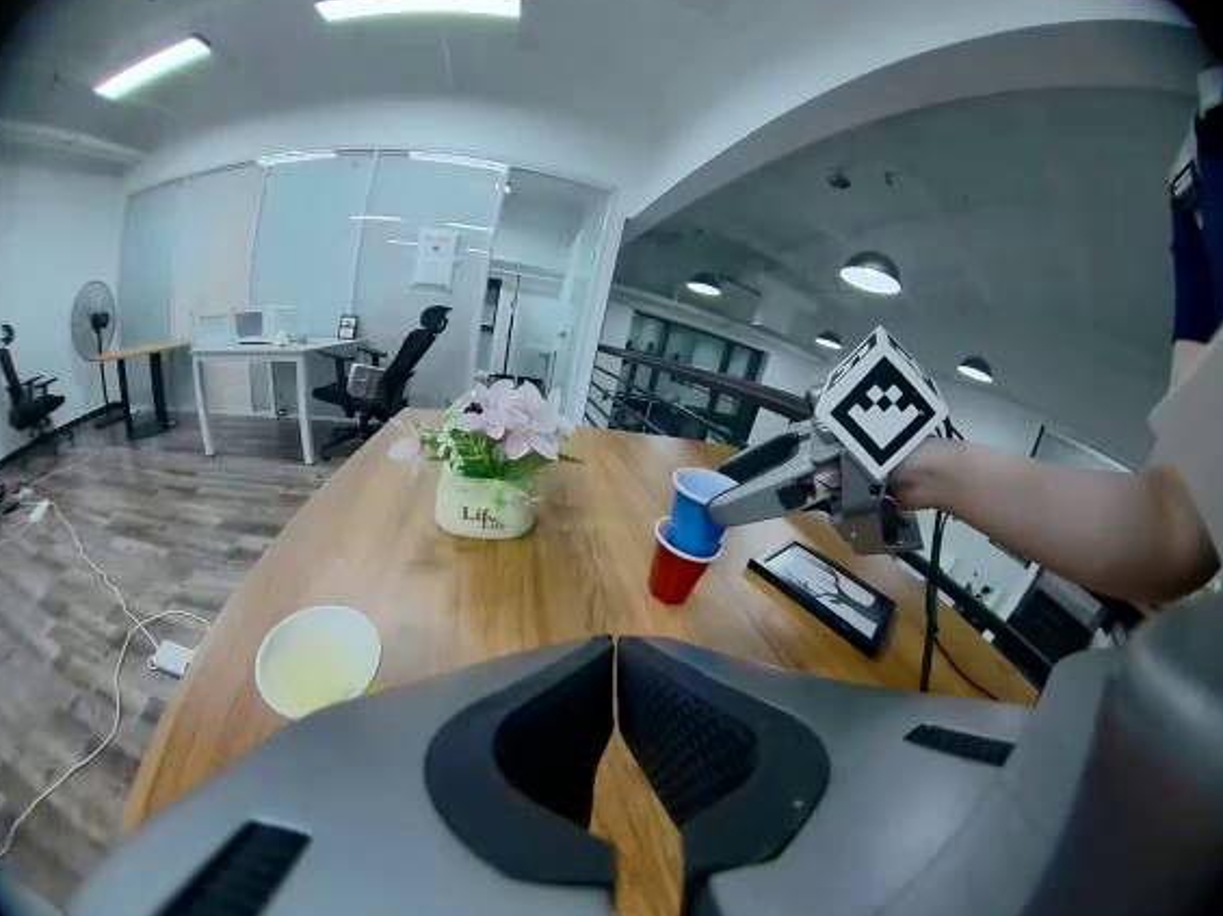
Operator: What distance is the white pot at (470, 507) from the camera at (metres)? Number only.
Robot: 0.356
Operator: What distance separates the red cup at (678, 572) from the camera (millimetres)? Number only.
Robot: 326
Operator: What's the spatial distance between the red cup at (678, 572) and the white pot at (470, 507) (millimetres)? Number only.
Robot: 240
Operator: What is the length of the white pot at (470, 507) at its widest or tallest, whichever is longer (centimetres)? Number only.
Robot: 12.0
